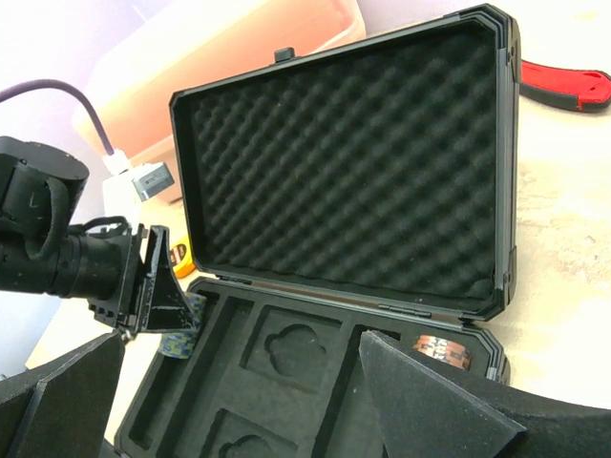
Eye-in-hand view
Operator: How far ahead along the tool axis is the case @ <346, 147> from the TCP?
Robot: 22.9cm along the approach axis.
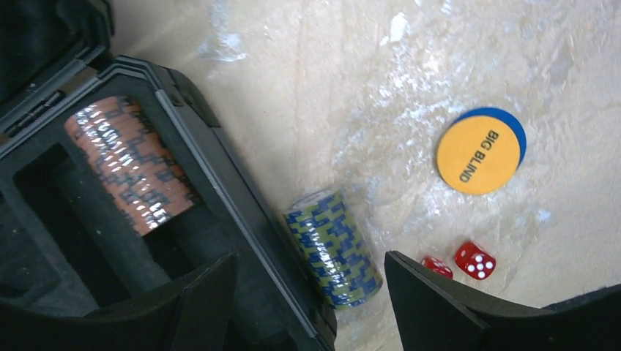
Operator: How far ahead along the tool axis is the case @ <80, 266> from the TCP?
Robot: 2.5cm along the approach axis.
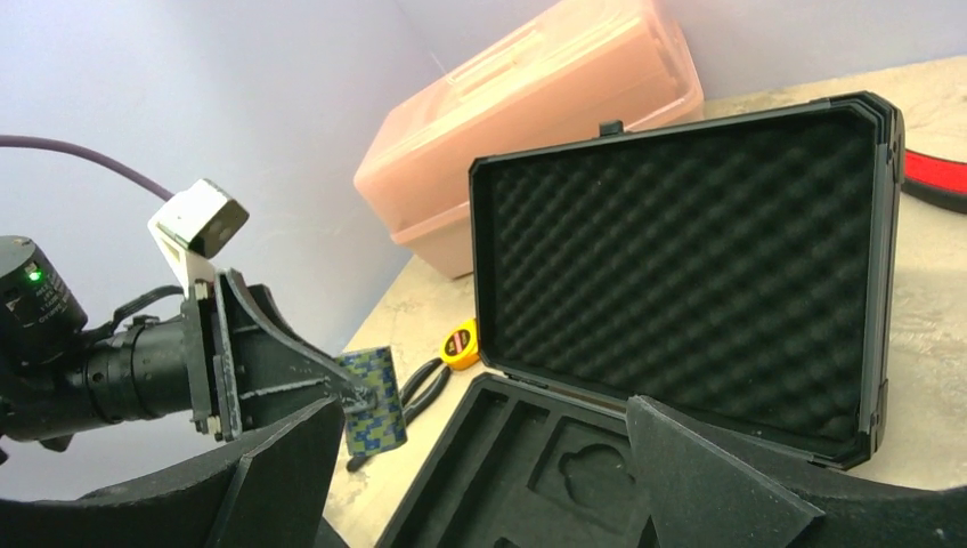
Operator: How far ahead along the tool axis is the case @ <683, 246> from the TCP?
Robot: 19.5cm along the approach axis.
